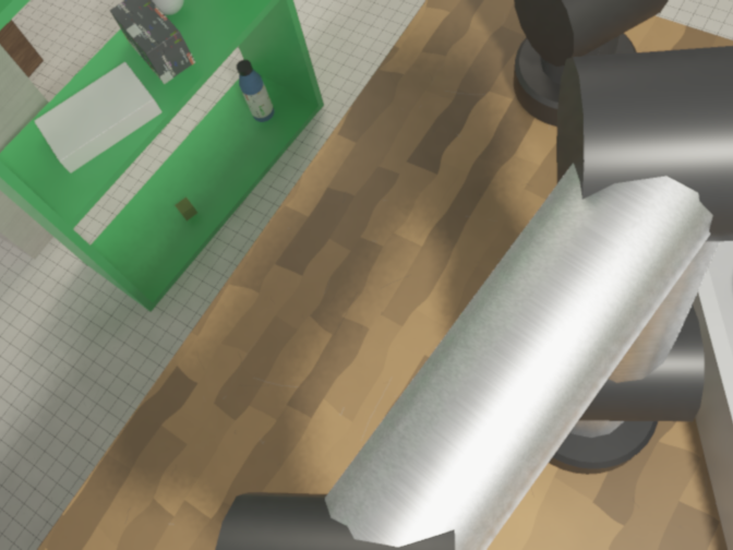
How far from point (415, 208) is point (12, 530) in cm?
98.8

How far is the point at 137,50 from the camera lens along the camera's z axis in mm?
1157

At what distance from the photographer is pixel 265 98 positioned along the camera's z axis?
4.717 ft

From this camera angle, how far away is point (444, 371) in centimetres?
28.3

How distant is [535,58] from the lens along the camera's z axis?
0.695 meters

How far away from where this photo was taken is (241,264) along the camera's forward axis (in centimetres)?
68.5

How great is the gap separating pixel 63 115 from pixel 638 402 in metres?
0.977

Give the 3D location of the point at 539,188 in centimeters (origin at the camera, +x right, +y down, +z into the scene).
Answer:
(16.1, -8.1, 67.7)

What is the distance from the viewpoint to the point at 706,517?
0.547 meters

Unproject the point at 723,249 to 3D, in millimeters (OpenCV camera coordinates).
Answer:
(305, -22, 627)

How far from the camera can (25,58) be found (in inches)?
63.54

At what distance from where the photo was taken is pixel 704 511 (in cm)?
54.9

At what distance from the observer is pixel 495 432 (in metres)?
0.269

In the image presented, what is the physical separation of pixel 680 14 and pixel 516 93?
3.185 ft

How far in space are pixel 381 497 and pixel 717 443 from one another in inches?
14.49

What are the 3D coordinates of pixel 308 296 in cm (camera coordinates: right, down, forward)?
(-5.4, 2.0, 66.3)
